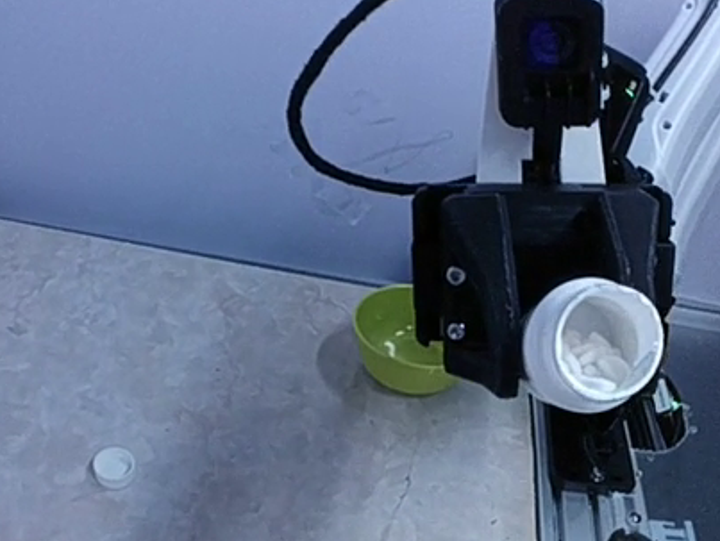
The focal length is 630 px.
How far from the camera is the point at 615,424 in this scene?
19.39 inches

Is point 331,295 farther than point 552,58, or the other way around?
point 331,295

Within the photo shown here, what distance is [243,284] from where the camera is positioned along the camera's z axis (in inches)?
24.78

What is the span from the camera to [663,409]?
526 millimetres

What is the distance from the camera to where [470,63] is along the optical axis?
601 millimetres

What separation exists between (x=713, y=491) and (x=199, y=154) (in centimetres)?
62.6

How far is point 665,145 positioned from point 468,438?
271mm

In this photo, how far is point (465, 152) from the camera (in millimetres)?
643

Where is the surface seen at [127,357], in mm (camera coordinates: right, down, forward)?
(-200, 76, 517)

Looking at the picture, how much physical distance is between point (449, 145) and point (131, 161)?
37.3 cm

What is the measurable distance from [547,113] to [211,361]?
400 millimetres

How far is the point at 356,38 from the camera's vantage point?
606 millimetres

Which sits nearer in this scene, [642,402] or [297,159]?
[642,402]

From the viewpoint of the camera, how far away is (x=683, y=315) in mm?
666

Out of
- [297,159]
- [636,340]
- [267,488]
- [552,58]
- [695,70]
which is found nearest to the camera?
[636,340]

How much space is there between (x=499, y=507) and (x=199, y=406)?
0.243 meters

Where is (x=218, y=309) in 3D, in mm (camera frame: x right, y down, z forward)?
(-134, 37, 591)

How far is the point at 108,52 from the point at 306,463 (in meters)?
0.502

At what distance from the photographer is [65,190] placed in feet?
2.460

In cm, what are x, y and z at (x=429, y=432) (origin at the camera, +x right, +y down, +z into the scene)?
(5.5, 12.8, 48.6)

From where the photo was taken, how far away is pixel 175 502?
399 millimetres

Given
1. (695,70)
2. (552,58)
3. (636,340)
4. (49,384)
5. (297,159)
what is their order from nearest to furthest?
(636,340)
(552,58)
(695,70)
(49,384)
(297,159)

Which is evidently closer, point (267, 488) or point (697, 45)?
point (697, 45)
